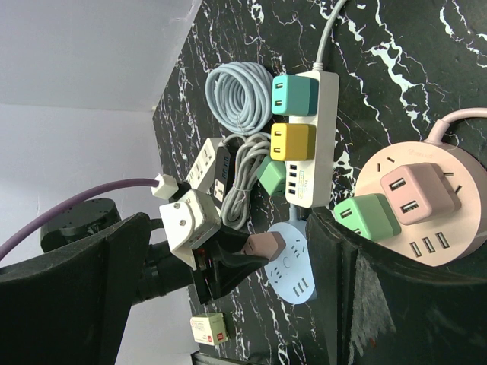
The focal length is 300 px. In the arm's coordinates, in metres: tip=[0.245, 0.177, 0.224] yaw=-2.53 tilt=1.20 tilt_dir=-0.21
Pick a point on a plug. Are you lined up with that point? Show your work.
Plug: pixel (264, 245)
Going straight down, the gripper lands at: (390, 197)
Gap right in the picture: about -0.173 m
Gap up in the picture: about -0.088 m
Picture right, in the arm's axes = (cos(yaw), sin(yaw)) = (cos(-2.53), sin(-2.53)) = (-0.819, -0.574)
Picture up, in the arm's axes = (-sin(yaw), cos(yaw)) = (0.574, -0.819)
Move = gap right * picture right + gap up * picture up = -0.173 * (-0.819, -0.574) + (-0.088) * (0.574, -0.819) = (0.091, 0.171) m
Target = tip + move = (0.245, 0.177) + (0.091, 0.171) = (0.336, 0.348) m
Length of the move = sqrt(0.091^2 + 0.171^2) = 0.194 m
Lined up (within 0.02 m)? 0.194 >= 0.02, so no
